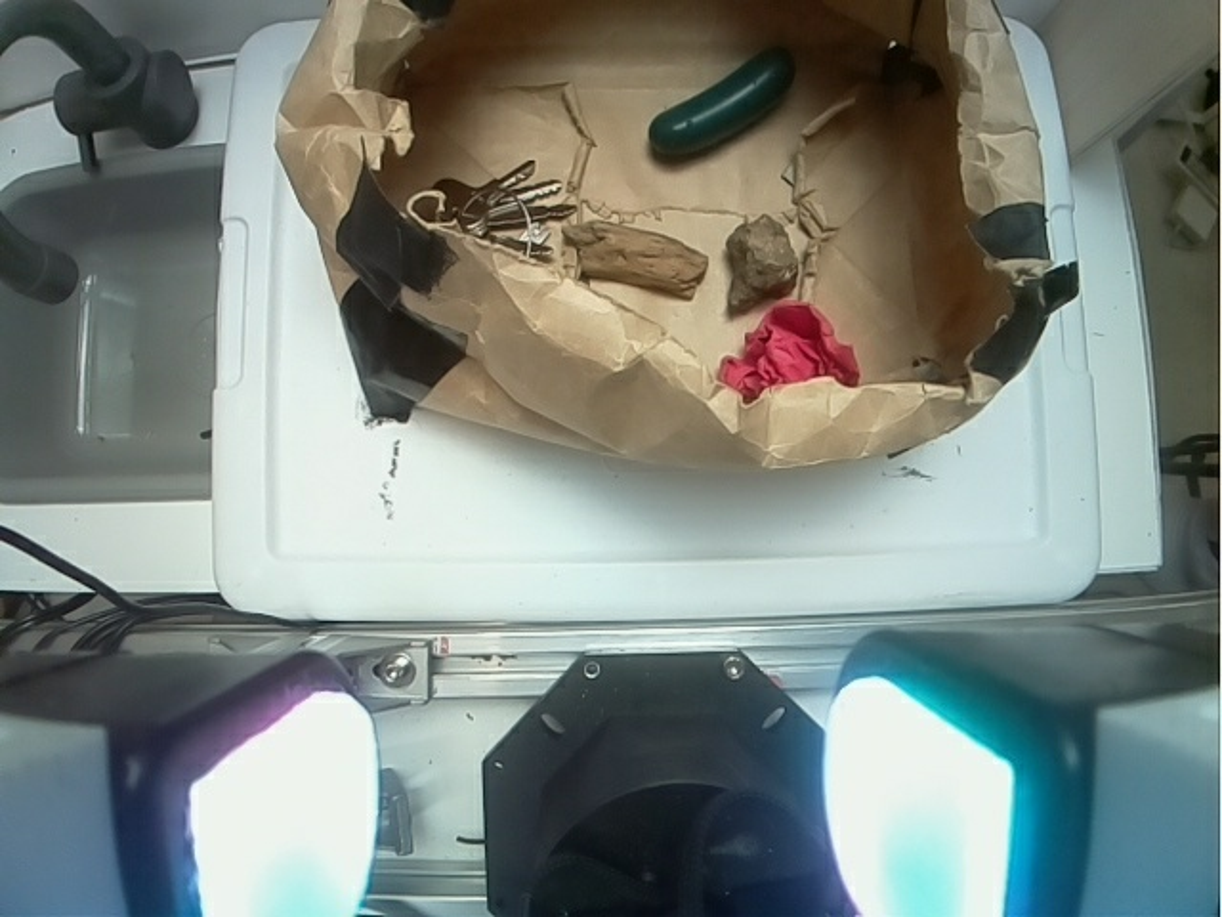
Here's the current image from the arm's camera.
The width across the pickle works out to 1 in.
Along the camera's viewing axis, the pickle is 11 in out.
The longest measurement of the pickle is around 3 in.
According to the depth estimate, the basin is 12 in from the camera.
